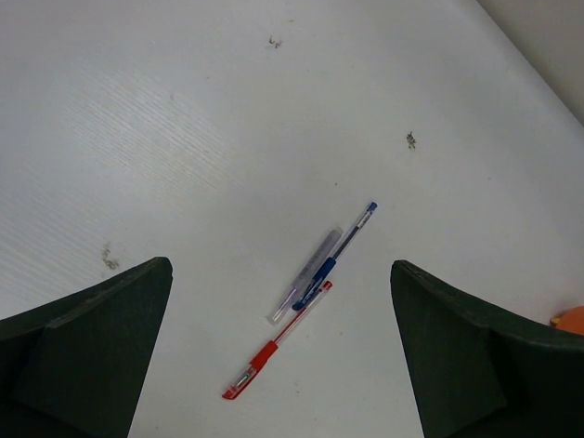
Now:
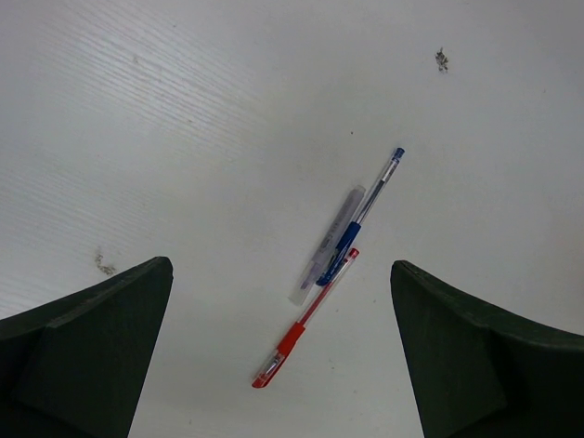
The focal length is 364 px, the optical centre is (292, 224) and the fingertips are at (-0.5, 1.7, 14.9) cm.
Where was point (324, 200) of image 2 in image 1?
[307, 235]
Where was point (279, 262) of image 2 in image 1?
[262, 283]
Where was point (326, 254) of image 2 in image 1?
[304, 281]
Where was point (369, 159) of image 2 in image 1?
[348, 207]
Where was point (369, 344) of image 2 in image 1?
[333, 372]
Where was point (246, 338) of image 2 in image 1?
[223, 349]
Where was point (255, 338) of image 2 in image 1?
[232, 350]
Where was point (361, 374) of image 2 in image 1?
[324, 400]
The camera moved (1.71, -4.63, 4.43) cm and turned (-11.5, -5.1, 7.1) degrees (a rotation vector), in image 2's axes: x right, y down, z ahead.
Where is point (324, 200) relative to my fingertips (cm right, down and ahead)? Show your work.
In image 1: (307, 235)
Lens distortion: small
Corrected for the turn = (307, 235) rotated by (11.5, 5.1, -7.1) degrees = (337, 157)
Disparity in y = 157 - 200 = -43 px
Pixels from centre = 157 - 224 = -67 px
Depth = (focal length × move down - pixels from centre × move ahead) / disparity = (364 × (-4.63) - (-67) × 4.43) / (-43) = (-1685.32 - (-296.81)) / (-43) = -1388.51 / (-43) = 32.3 cm
Right of the camera = (x - centre x) × depth / focal length = (324 - 292) × 32.3 / 364 = 2.8 cm
Down from the camera = (y - centre y) × depth / focal length = (200 - 224) × 32.3 / 364 = -2.1 cm
Offset = (right, down, depth) - fingertips = (2.8, -2.1, 32.3) - (-0.5, 1.7, 14.9) = (3.3, -3.8, 17.4) cm
Between the fingers? no
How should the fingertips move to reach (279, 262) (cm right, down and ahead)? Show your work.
In image 1: (262, 283)
Lens distortion: small
Corrected for the turn = (262, 283) rotated by (11.5, 5.1, -7.1) degrees = (298, 211)
Disparity in y = 211 - 262 = -51 px
Pixels from centre = 211 - 224 = -13 px
Depth = (focal length × move down - pixels from centre × move ahead) / disparity = (364 × (-4.63) - (-13) × 4.43) / (-51) = (-1685.32 - (-57.59)) / (-51) = -1627.73 / (-51) = 31.9 cm
Right of the camera = (x - centre x) × depth / focal length = (279 - 292) × 31.9 / 364 = -1.1 cm
Down from the camera = (y - centre y) × depth / focal length = (262 - 224) × 31.9 / 364 = 3.3 cm
Offset = (right, down, depth) - fingertips = (-1.1, 3.3, 31.9) - (-0.5, 1.7, 14.9) = (-0.6, 1.6, 17.0) cm
Between the fingers? no
